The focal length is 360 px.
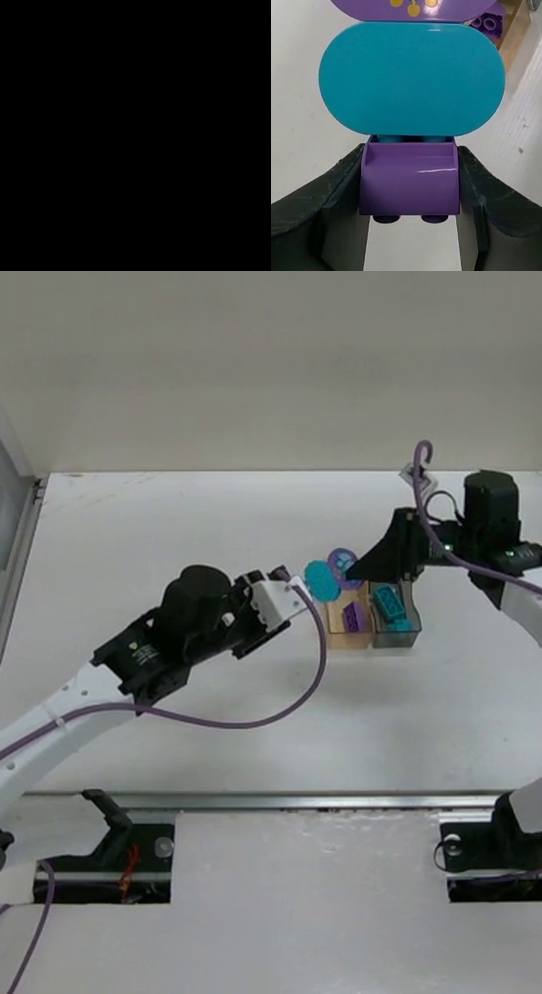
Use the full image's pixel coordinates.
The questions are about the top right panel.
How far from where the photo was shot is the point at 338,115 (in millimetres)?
122

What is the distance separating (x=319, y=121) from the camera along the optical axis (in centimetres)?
46.2

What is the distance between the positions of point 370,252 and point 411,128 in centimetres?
31.2

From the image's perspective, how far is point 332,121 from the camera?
1.484 feet

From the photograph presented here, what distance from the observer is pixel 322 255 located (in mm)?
78

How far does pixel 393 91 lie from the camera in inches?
4.62

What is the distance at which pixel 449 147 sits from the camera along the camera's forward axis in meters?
0.122

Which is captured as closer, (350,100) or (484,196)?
(484,196)

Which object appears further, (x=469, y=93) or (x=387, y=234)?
(x=387, y=234)

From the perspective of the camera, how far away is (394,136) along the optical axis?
0.418ft

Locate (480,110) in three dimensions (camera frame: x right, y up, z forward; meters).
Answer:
(0.025, 0.008, 0.118)

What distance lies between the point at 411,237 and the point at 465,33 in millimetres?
308

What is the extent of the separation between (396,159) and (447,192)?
0.065ft

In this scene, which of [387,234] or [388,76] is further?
[387,234]

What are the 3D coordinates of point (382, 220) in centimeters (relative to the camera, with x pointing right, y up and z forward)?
(-0.8, -2.8, 12.3)

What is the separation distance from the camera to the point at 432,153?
120 mm

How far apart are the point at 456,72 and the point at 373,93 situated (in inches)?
1.10
